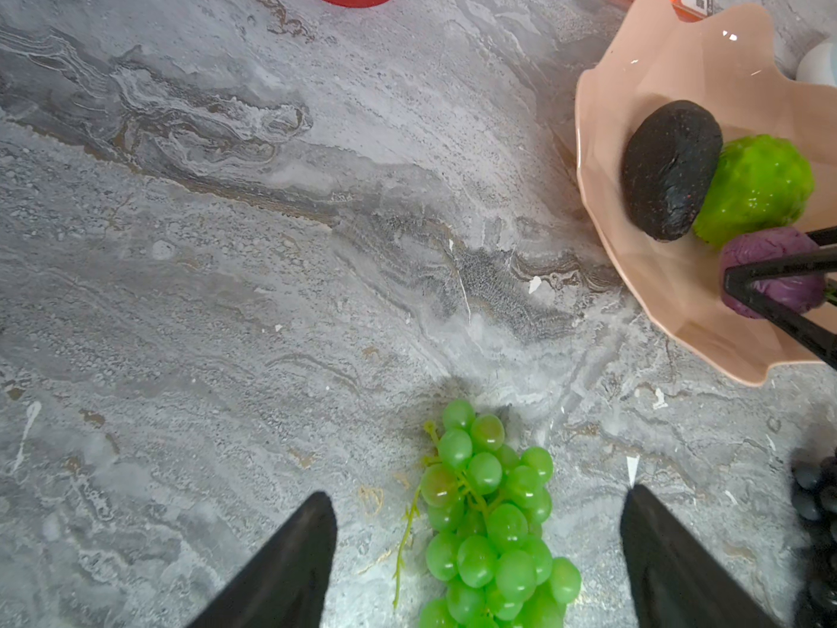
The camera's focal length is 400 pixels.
Along the approach axis, how far is the bumpy lime-green ball at x=754, y=187 ahead of the jaws (centimetres)?
19.6 cm.
How far vertically does the bumpy lime-green ball at x=754, y=187 sit from the gripper's forward line, in the gripper's own frame (centimetres)?
2.3 cm up.
Is the small purple ball at x=796, y=293 less than 40 cm from where the fingers end? (Y/N)
Y.
How far must the arm move sideways so the gripper is aligned with the bumpy lime-green ball at x=754, y=187 (centimetres)?
18.4 cm right.
